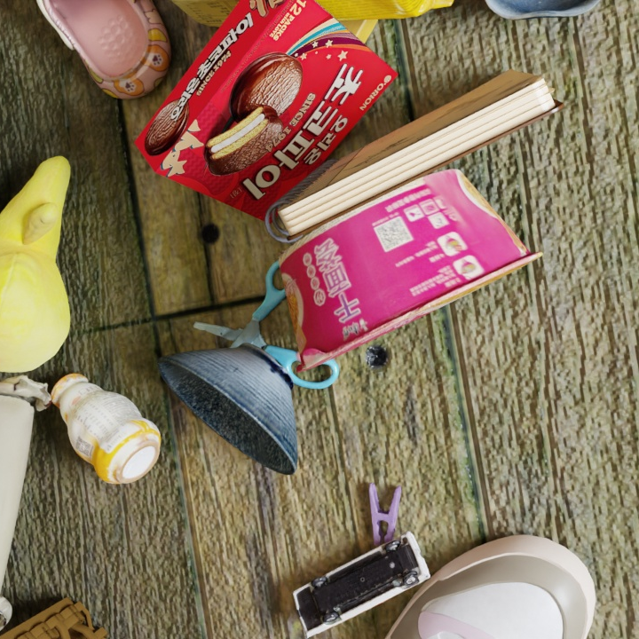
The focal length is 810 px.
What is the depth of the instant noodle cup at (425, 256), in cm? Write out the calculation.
Edges: (302, 369), (540, 253)
Physical size parallel to the image plane ≈ 17.9 cm
Size in pixels = √((540 − 302)² + (369 − 253)²) = 265 px
Depth = focal length × physical size / size in pixels = 810 × 17.9 / 265 = 54.7 cm
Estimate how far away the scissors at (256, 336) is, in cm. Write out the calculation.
Edges: (265, 279), (338, 376)
Physical size parallel to the image plane ≈ 10.0 cm
Size in pixels = √((338 − 265)² + (376 − 279)²) = 121 px
Depth = focal length × physical size / size in pixels = 810 × 10.0 / 121 = 66.9 cm
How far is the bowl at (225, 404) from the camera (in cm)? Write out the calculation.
Edges: (164, 356), (293, 473)
Physical size parallel to the image plane ≈ 13.6 cm
Size in pixels = √((293 − 164)² + (473 − 356)²) = 174 px
Depth = focal length × physical size / size in pixels = 810 × 13.6 / 174 = 63.3 cm
